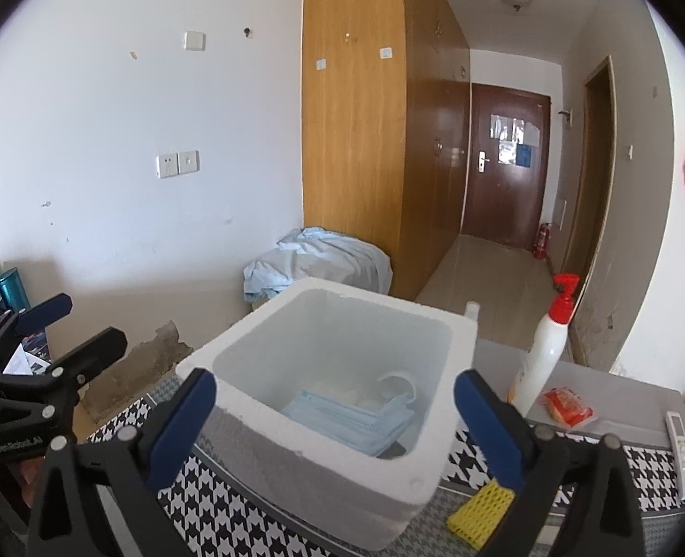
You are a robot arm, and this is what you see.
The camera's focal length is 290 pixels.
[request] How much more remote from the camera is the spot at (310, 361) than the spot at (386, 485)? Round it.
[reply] about 19 centimetres
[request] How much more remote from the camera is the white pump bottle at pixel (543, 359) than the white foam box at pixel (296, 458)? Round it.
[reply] about 13 centimetres
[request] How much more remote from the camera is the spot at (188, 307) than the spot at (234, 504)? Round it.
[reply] about 88 centimetres
